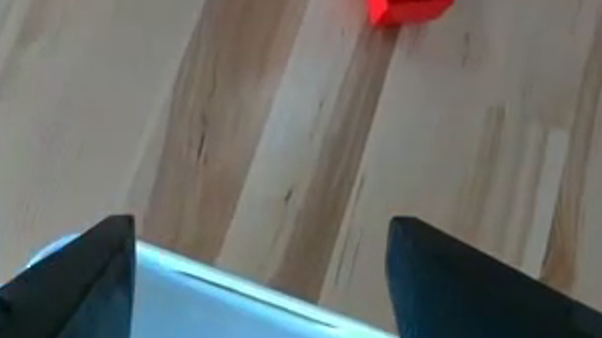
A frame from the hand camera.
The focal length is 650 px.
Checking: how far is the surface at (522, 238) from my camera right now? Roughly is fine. around 30cm
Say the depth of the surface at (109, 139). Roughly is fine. around 27cm
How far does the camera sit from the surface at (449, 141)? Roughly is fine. around 30cm
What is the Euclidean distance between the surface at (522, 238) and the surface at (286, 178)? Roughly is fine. around 11cm
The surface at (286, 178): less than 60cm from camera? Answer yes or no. yes
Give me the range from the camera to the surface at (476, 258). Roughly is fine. around 9cm
